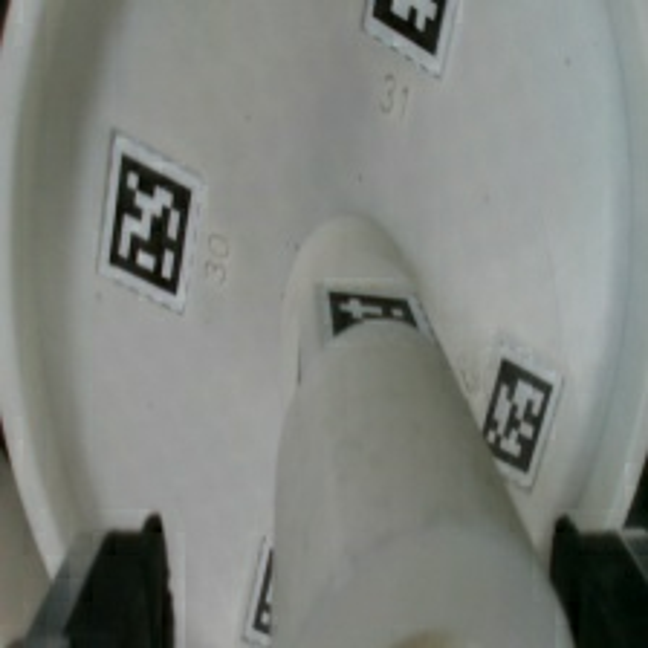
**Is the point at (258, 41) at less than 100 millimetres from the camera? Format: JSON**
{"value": false}

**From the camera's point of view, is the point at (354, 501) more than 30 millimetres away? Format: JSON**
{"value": true}

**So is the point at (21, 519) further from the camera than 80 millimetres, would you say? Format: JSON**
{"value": true}

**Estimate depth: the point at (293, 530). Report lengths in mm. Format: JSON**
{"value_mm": 70}

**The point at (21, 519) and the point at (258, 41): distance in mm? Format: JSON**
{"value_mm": 108}

